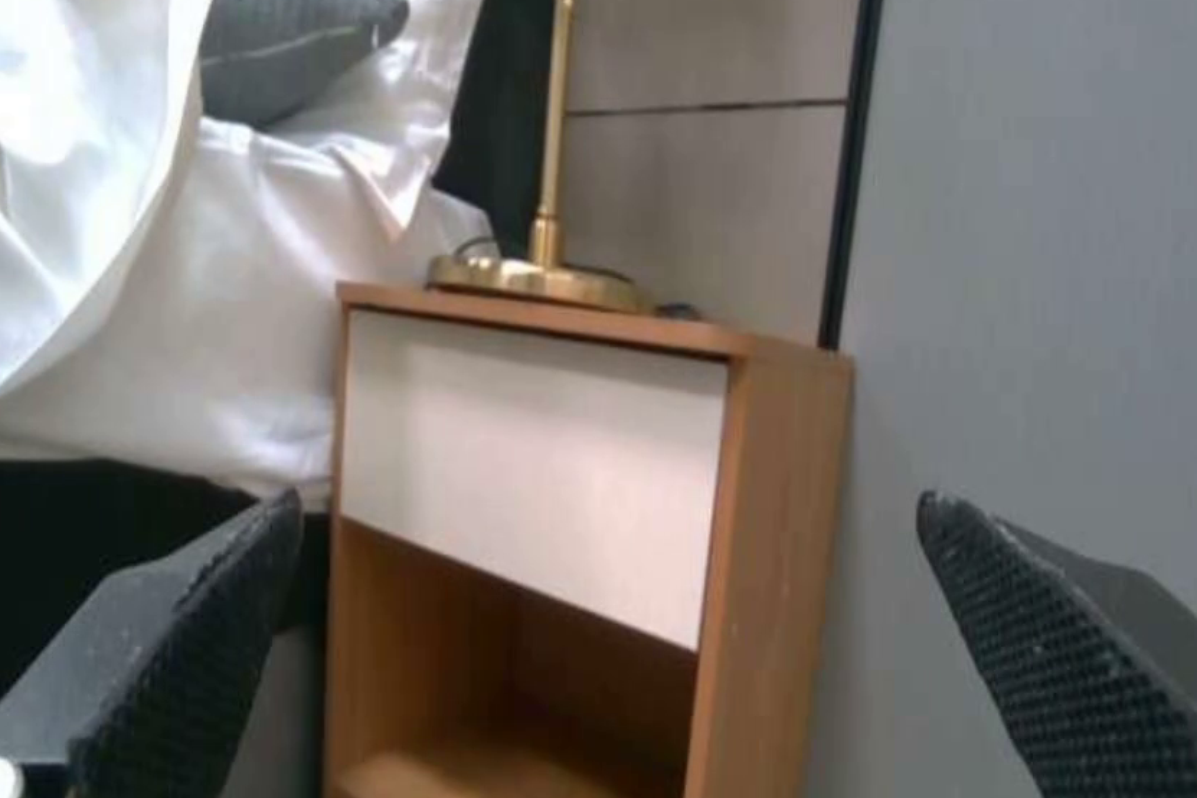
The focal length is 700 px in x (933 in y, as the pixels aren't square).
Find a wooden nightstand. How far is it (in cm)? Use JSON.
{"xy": [584, 501], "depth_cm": 52.7}
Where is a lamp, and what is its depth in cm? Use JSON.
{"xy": [542, 278], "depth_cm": 62.2}
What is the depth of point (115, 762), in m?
0.072
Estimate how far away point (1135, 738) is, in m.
0.078
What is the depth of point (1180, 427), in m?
0.556
